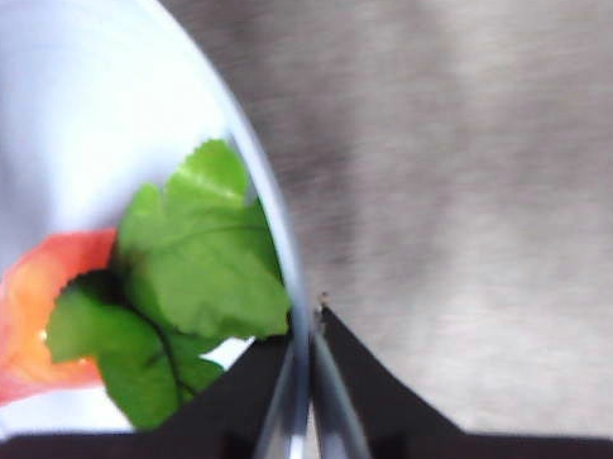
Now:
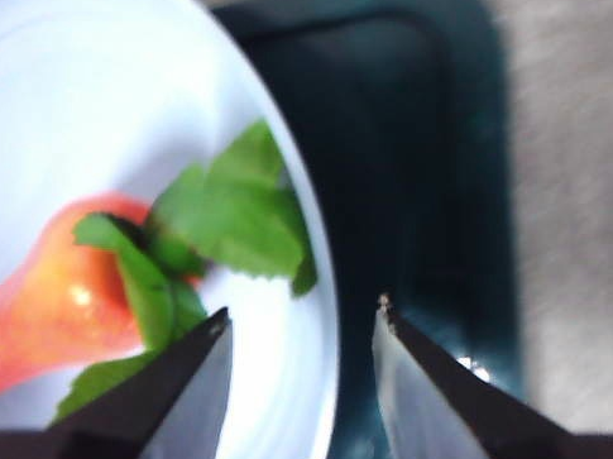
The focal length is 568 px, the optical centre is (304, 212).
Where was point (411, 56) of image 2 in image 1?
out of view
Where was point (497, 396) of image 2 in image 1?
on the gripper
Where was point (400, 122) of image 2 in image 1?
out of view
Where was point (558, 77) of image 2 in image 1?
out of view
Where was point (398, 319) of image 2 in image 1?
on the gripper
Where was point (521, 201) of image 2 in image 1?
out of view
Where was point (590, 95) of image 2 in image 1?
out of view
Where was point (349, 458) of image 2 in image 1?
out of view
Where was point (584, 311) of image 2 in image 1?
out of view
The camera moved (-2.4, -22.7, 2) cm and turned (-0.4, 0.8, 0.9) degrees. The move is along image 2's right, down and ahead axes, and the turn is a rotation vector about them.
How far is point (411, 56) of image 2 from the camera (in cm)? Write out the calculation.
In image 1: out of view, so can't triangulate
Depth ~ 14.1 cm
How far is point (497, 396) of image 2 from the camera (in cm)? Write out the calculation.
In image 1: it moves with the camera, so can't triangulate
Depth ~ 9.0 cm
